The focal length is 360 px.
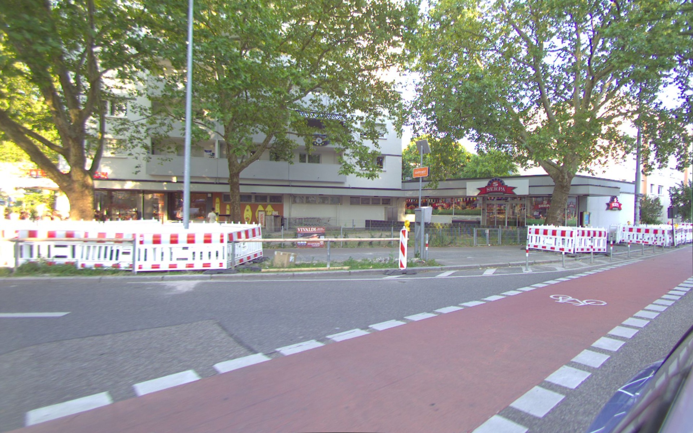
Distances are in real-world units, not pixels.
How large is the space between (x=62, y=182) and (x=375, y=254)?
1323 cm

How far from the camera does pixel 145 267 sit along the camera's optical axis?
8691 millimetres

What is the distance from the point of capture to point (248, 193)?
28.6 meters

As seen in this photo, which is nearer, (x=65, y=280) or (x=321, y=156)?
(x=65, y=280)

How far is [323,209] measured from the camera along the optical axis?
3008 cm

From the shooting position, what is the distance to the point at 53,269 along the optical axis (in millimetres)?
8477

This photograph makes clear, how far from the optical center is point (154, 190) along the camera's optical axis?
2644 centimetres

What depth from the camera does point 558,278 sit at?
29.5 ft

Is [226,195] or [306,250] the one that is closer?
[306,250]

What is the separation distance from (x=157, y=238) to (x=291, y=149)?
1628cm

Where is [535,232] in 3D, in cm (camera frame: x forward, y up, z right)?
(1626, -86, 878)

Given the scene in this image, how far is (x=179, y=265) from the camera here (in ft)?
29.0

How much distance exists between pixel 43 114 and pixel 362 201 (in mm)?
22010

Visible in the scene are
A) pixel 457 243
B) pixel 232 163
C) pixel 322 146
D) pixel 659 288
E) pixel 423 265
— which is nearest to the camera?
pixel 659 288

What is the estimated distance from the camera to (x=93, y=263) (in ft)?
28.6

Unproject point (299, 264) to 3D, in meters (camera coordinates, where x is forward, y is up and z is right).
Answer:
(10.11, -1.41, -1.19)

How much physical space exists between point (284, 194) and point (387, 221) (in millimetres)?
8641

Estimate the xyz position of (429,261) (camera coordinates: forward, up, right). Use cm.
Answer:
(1089, -144, 267)

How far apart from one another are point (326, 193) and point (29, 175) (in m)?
20.0

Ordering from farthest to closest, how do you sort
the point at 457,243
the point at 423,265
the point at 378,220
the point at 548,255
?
1. the point at 378,220
2. the point at 457,243
3. the point at 548,255
4. the point at 423,265

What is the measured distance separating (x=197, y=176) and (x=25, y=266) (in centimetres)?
1953

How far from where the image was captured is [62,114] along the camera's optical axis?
15.4 metres

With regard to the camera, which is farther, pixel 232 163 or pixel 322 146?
pixel 322 146
